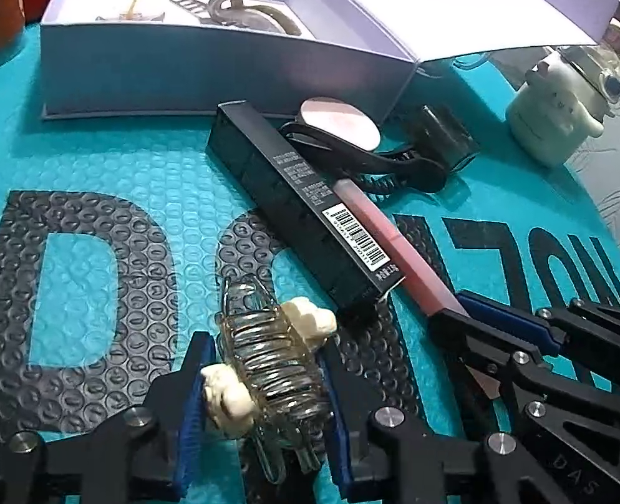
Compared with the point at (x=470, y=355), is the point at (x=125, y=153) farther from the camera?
Yes
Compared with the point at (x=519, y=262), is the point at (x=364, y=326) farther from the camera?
No
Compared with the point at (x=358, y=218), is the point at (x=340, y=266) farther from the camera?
No
